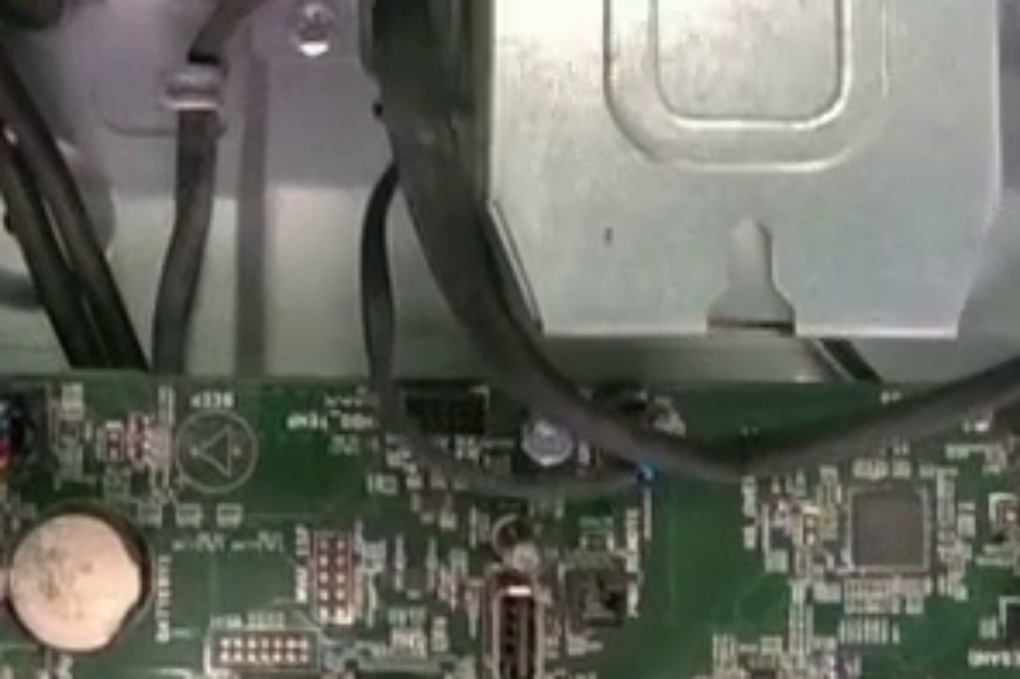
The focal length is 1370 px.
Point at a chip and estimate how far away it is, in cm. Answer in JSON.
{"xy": [887, 518], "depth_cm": 20.7}
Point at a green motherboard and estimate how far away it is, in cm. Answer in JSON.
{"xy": [911, 663], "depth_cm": 20.5}
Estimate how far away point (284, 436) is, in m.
0.209
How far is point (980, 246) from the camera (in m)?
0.127
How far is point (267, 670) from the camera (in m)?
0.207
